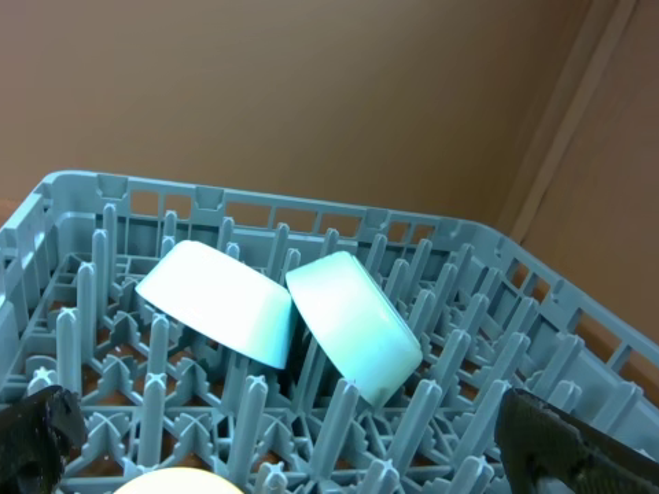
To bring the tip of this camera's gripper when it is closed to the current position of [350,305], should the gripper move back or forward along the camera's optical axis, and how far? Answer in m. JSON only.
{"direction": "forward", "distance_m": 0.182}

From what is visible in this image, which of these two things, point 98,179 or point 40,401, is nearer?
point 40,401

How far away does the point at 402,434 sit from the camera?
0.292 meters

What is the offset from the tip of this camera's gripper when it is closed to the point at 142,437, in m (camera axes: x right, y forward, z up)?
(-0.096, 0.148, -0.073)

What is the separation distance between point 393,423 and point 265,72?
42.4 centimetres

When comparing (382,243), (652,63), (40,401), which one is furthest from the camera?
(652,63)

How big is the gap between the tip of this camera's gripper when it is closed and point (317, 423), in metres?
0.228

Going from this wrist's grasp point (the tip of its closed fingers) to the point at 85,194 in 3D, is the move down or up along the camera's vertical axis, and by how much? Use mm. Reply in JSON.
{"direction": "up", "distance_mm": 83}

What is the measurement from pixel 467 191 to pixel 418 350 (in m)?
0.461

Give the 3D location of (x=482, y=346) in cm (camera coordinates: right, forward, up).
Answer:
(15.6, 47.5, -10.2)

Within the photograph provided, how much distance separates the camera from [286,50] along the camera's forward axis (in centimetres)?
54.0

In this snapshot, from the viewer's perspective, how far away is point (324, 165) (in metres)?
0.619

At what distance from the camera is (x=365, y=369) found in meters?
0.268

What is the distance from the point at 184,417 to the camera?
0.272m

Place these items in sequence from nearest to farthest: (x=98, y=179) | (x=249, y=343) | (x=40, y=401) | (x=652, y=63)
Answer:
(x=40, y=401) < (x=249, y=343) < (x=98, y=179) < (x=652, y=63)

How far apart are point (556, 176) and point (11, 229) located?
0.680m

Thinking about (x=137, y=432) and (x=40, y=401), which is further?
(x=137, y=432)

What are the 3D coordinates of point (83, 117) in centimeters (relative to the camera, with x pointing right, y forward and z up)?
(-30.0, 51.2, 15.8)

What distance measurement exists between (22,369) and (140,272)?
13.7cm

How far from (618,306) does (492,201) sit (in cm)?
22.6

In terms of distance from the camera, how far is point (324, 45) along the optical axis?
1.802 ft

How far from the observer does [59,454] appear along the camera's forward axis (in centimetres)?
8.5

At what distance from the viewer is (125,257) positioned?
1.297ft

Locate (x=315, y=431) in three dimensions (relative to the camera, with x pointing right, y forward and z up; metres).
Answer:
(-0.011, 0.307, -0.127)

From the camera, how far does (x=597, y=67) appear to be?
0.627 meters

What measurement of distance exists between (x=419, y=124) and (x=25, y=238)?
50.5cm

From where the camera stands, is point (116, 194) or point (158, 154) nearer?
point (116, 194)
